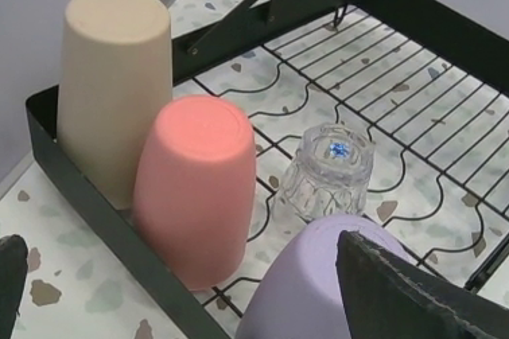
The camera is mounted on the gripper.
Am I, at my fingertips, closer than 10 cm to the pink cup at (195, 180)? (Y/N)
Answer:
N
if the hand moves 26 cm straight ahead, does it still fall short of the tan cup at (115, 62)
(Y/N)
Answer:
N
How far is the lavender cup at (294, 334) from the end effector fingertips, in cm?
Answer:
about 11.2 cm
